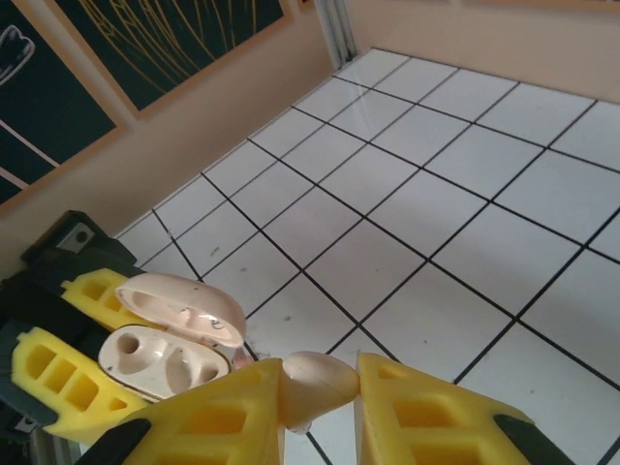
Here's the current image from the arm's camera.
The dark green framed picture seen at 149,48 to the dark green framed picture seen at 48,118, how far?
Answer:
181 millimeters
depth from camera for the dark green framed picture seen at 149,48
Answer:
587 millimeters
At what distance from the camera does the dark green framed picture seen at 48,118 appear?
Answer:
555 millimeters
